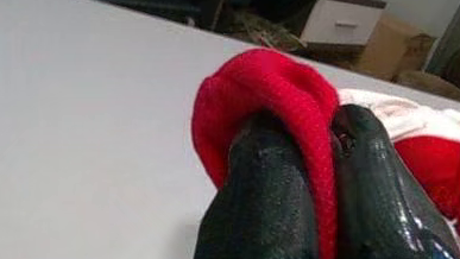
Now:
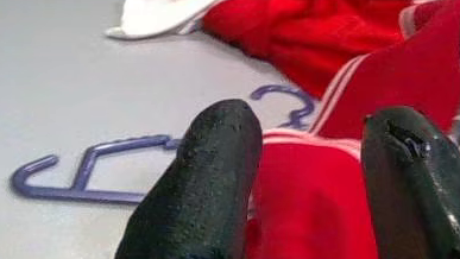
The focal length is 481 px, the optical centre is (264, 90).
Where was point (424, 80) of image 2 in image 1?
out of view
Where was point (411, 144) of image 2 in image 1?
on the gripper
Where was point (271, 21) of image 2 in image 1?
out of view
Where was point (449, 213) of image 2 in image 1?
on the gripper
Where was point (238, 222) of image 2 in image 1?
on the gripper
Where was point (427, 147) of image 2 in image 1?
on the gripper
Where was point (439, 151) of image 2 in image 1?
on the gripper
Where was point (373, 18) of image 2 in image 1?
out of view
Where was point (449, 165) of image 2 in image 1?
on the gripper
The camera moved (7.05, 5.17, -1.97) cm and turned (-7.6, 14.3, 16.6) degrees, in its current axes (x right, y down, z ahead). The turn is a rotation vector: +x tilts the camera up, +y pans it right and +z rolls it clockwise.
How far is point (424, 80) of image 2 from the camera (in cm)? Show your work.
Same point in image 1: out of view, so can't triangulate
Estimated depth ~ 20.9 cm
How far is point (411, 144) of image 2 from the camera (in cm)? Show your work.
Same point in image 1: it moves with the camera, so can't triangulate
Estimated depth ~ 8.0 cm
